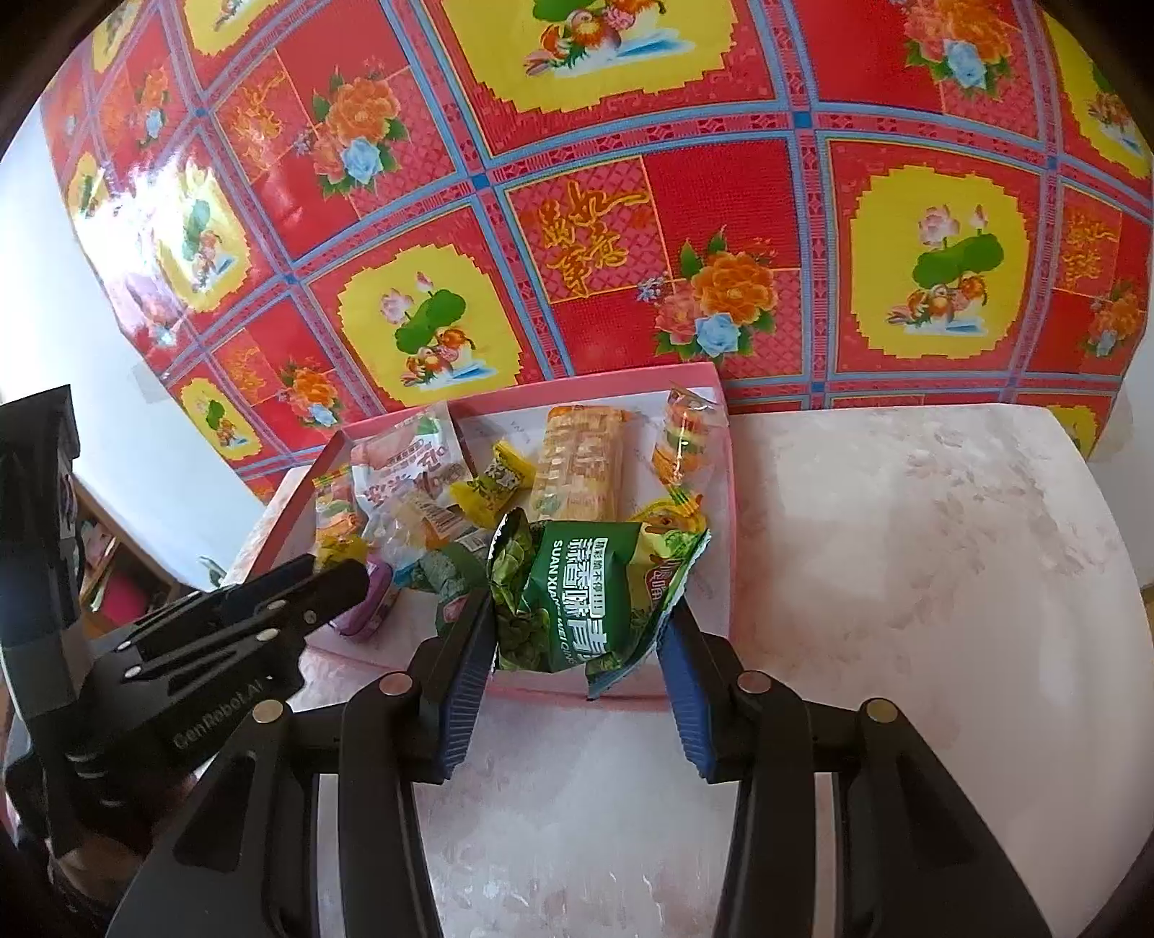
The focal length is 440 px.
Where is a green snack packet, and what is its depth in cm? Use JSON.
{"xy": [586, 594], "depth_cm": 10.1}
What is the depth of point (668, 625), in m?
0.10
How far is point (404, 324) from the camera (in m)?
0.24
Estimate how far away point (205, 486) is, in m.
0.52
